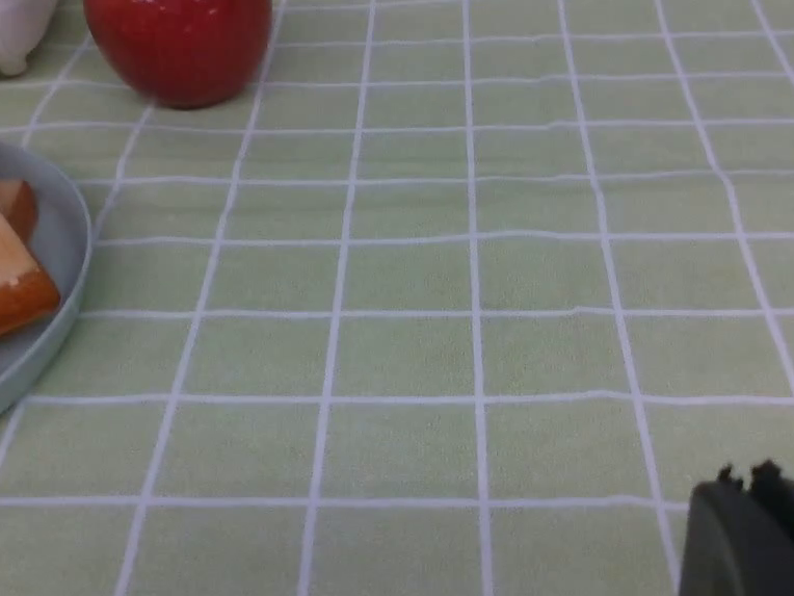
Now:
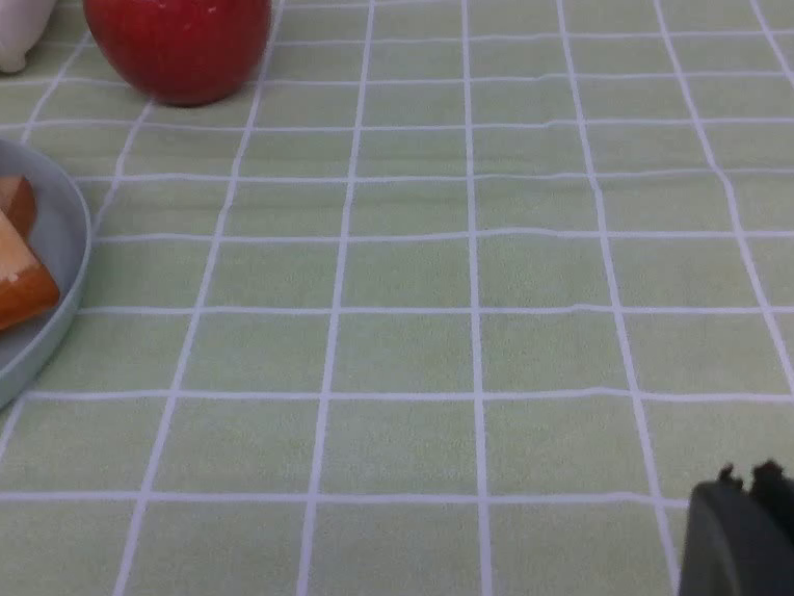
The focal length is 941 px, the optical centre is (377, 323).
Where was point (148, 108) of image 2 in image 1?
[149, 111]
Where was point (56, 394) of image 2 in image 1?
[57, 398]
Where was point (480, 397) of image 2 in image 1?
[481, 401]
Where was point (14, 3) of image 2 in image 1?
[14, 6]
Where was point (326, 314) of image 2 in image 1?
[327, 317]
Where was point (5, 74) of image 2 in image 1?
[6, 77]
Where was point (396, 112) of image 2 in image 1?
[397, 114]
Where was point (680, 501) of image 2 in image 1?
[681, 504]
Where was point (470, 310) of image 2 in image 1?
[471, 313]
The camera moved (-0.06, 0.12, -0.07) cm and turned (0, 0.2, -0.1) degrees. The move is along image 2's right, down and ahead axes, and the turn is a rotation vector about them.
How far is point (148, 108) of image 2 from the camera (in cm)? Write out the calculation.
Match in image 1: (149, 111)
Lens distortion: small
Without the rotation = (149, 111) rotated by (0, -0.2, 0.1) degrees = (146, 110)
Shift in x = 146 - 148 = -2 px, too small to triangulate
Depth ≈ 42.3 cm
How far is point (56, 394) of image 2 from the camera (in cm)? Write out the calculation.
Match in image 1: (57, 398)
Lens distortion: small
Without the rotation = (57, 398) rotated by (0, -0.2, 0.1) degrees = (53, 398)
Shift in y = 398 - 394 = 4 px, too small to triangulate
Depth ≈ 30.1 cm
